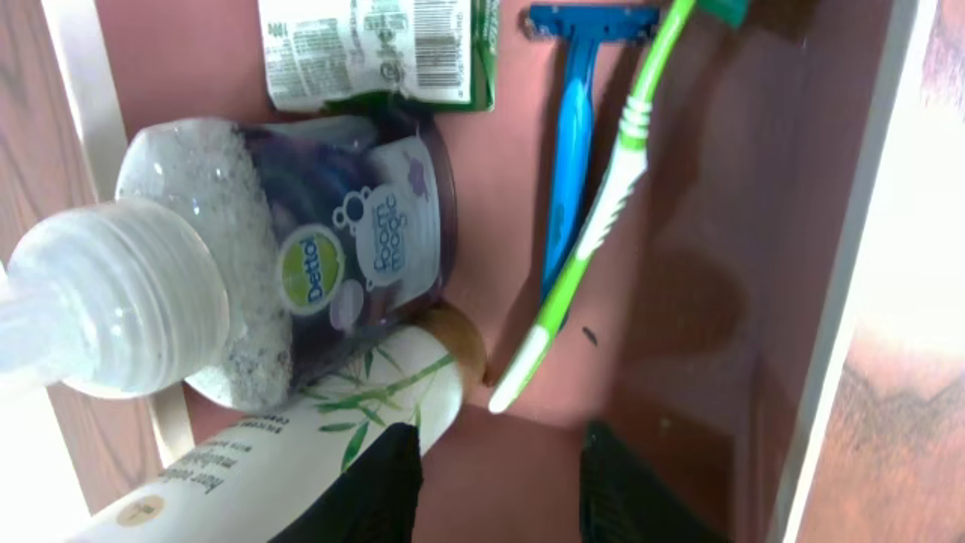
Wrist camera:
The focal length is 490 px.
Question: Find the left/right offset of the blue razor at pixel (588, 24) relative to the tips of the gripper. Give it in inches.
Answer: 1.3 in to the right.

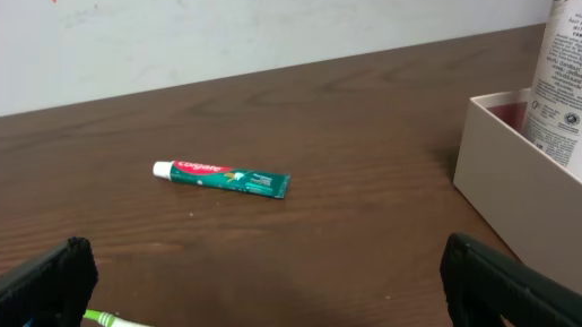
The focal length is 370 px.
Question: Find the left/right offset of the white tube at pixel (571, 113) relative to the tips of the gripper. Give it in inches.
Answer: 7.4 in to the right.

